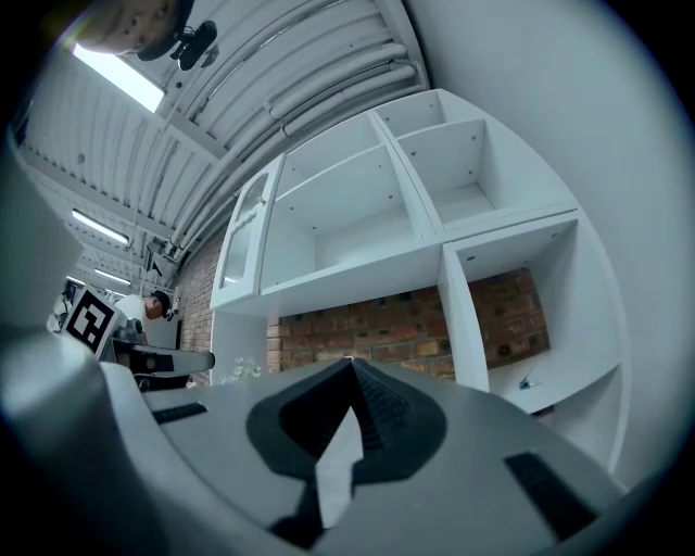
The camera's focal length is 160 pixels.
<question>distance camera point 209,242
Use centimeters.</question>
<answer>171.6 centimeters</answer>
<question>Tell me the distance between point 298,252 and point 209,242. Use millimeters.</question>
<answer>2064 millimeters</answer>
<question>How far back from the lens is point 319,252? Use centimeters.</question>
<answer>64.2 centimeters</answer>
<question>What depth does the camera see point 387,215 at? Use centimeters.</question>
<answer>55.4 centimeters</answer>
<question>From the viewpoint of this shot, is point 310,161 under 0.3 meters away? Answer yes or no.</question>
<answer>No</answer>
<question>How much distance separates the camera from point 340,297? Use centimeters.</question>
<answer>43.6 centimeters</answer>
